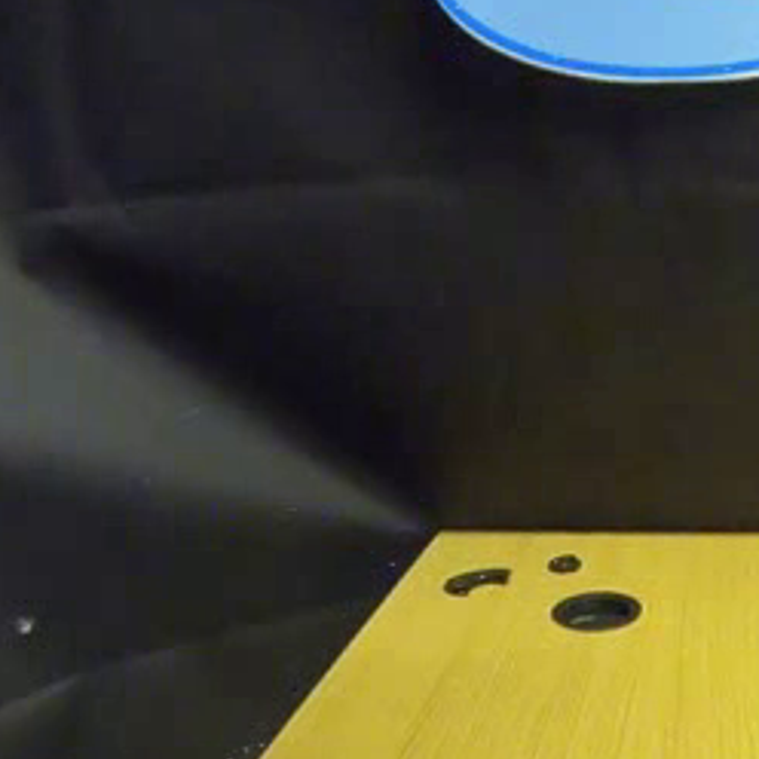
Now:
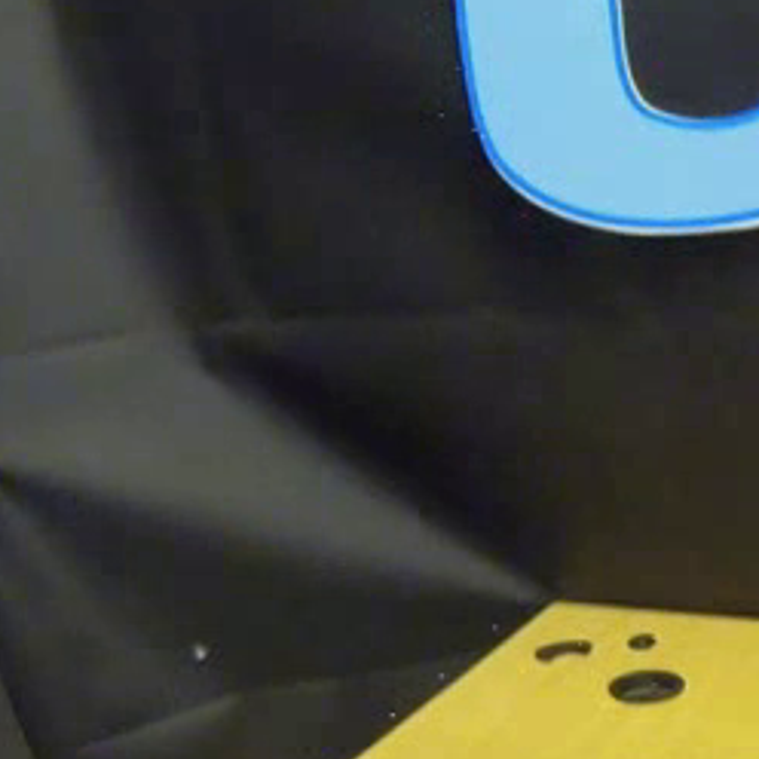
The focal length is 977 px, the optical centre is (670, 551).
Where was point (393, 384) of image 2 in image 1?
[267, 271]
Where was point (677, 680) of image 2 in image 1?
[628, 600]
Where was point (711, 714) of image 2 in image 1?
[684, 630]
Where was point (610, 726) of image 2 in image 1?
[577, 653]
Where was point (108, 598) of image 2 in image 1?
out of view
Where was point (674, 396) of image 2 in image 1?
[622, 274]
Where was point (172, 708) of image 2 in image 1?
out of view
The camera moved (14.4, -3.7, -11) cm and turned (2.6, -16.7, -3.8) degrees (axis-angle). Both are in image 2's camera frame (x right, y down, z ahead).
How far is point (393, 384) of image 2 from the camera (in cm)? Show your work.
Same point in image 1: (267, 271)
Lens distortion: too large to triangulate
Depth by eye ≈ 72.0 cm
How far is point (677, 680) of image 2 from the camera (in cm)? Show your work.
Same point in image 1: (628, 600)
Lens distortion: too large to triangulate
Depth by eye ≈ 70.0 cm
